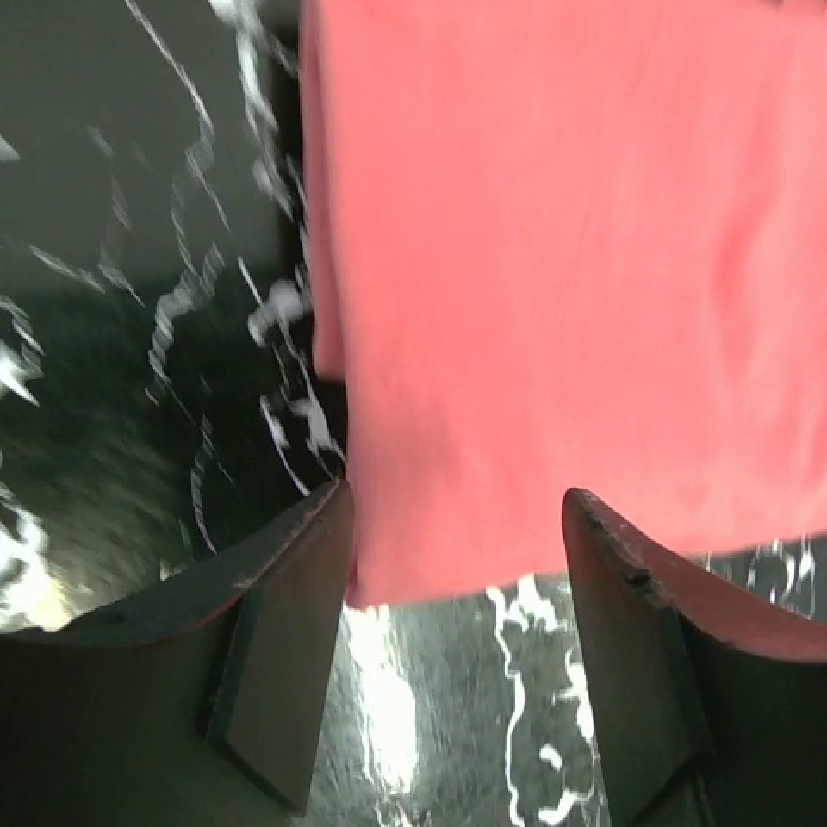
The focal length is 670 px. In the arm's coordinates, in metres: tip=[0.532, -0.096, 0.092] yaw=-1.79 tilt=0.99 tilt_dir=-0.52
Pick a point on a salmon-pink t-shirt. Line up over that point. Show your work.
Salmon-pink t-shirt: pixel (600, 257)
Going straight down, the gripper lands at: (396, 497)
Offset right in the picture ~ 0.064 m
Offset up in the picture ~ 0.075 m
Picture right, in the arm's axes = (cos(yaw), sin(yaw)) = (cos(-1.79), sin(-1.79)) = (-0.217, -0.976)
Picture up, in the arm's axes = (-sin(yaw), cos(yaw)) = (0.976, -0.217)
Move = offset right * picture right + offset up * picture up = 0.064 * (-0.217, -0.976) + 0.075 * (0.976, -0.217) = (0.059, -0.079) m
Goal = tip + move = (0.532, -0.096) + (0.059, -0.079) = (0.591, -0.175) m
Length of the move = sqrt(0.059**2 + (-0.079)**2) = 0.099 m
Lined up to begin with (within 0.02 m)? 0.099 >= 0.02, so no
